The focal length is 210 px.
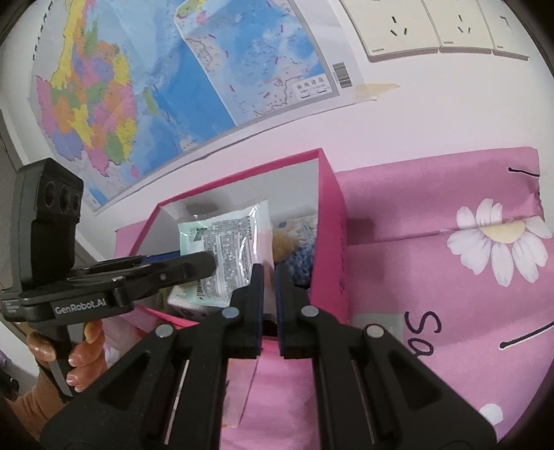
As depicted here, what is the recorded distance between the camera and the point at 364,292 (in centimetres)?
18.4

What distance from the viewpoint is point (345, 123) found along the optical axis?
213 mm

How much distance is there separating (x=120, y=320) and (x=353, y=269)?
27.9 cm

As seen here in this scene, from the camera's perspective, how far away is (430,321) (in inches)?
5.07

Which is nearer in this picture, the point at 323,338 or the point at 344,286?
the point at 323,338

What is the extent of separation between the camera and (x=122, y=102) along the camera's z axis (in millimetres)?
261

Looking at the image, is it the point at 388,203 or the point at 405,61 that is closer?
the point at 405,61

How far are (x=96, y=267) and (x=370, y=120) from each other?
30.3 centimetres

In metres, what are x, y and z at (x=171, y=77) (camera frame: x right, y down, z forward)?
(-0.130, -0.187, 0.218)

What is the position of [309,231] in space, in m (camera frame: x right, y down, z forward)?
(0.046, 0.015, 0.235)

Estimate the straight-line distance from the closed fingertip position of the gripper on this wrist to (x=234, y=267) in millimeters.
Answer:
27

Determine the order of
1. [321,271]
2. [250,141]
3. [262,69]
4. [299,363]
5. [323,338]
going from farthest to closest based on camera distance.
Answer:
1. [250,141]
2. [262,69]
3. [299,363]
4. [321,271]
5. [323,338]

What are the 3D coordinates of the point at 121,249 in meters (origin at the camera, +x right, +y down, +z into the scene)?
(-0.460, 0.101, 0.542)

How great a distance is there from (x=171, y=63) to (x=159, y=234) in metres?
0.266

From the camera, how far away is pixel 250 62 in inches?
7.48

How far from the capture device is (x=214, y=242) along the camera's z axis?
15.1 cm

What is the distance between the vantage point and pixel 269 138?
258 mm

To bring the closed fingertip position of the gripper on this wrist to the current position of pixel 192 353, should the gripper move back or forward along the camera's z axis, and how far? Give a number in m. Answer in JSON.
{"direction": "back", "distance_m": 0.072}

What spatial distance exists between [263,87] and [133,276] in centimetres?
22.2

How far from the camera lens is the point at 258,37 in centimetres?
16.6

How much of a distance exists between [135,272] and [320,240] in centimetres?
11.4

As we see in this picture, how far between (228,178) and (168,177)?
17.8cm

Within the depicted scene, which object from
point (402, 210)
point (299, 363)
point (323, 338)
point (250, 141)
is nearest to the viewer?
point (323, 338)

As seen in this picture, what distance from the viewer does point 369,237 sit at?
0.749 ft

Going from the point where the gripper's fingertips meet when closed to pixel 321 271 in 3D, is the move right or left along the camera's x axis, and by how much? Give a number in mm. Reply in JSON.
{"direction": "right", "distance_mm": 31}

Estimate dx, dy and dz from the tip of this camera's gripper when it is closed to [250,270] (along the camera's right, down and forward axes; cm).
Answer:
(-1.3, -0.2, 0.5)

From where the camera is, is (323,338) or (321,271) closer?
(323,338)
